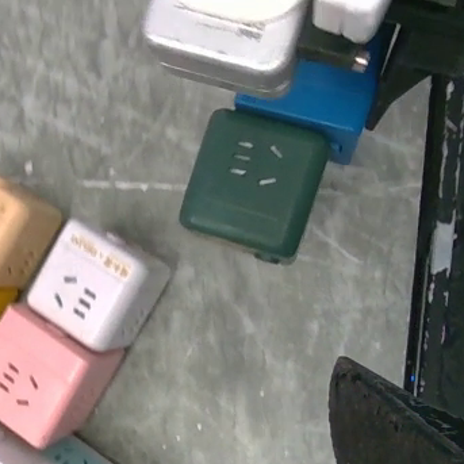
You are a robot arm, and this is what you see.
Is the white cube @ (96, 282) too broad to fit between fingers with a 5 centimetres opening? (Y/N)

Y

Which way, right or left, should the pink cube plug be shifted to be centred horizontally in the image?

right

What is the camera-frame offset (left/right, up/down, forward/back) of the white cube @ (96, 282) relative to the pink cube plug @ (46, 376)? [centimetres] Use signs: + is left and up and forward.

(-2.7, 5.2, 0.4)

